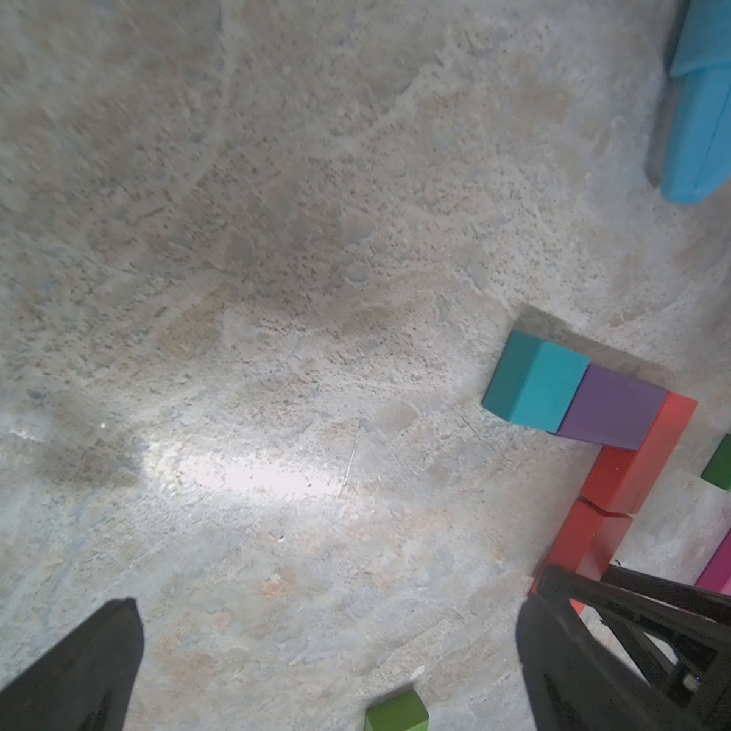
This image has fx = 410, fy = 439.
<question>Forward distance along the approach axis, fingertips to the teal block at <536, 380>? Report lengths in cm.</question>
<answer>6.7 cm</answer>
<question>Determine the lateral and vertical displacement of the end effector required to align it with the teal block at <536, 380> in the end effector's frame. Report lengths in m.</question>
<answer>0.073 m to the right, 0.023 m up</answer>
